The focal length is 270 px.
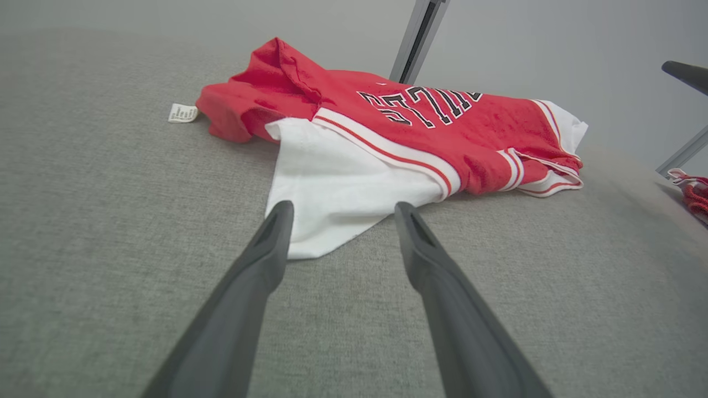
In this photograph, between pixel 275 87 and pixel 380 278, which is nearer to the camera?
pixel 380 278

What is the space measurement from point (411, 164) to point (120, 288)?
17.6cm

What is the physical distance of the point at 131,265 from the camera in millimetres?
125

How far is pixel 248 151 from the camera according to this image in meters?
0.20

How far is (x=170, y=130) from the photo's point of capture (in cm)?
19.7

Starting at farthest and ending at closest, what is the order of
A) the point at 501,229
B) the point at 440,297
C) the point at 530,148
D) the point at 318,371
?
the point at 530,148
the point at 501,229
the point at 318,371
the point at 440,297

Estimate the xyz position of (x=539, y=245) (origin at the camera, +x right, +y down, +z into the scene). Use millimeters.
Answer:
(144, 43, 206)

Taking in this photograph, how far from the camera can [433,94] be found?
31.9 centimetres

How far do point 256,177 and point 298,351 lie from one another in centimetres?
11.1

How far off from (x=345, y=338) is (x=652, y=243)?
0.33 metres

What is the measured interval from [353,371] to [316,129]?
5.49 inches

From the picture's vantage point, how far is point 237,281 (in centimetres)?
6.9

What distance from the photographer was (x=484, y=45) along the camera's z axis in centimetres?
65.8

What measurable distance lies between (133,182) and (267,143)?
89 millimetres

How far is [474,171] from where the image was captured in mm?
203

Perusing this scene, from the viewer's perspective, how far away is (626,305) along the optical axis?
0.19m

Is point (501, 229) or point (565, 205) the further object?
point (565, 205)

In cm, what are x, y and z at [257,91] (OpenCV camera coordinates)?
(-7.5, -7.7, 21.3)

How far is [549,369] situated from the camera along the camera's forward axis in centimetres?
14.1

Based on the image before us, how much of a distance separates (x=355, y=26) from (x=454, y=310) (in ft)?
2.23

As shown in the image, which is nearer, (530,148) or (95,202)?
(95,202)

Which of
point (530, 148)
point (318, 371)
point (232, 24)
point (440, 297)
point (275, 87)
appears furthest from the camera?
point (232, 24)

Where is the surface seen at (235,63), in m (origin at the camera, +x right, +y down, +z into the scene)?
(-0.142, -0.153, 0.326)
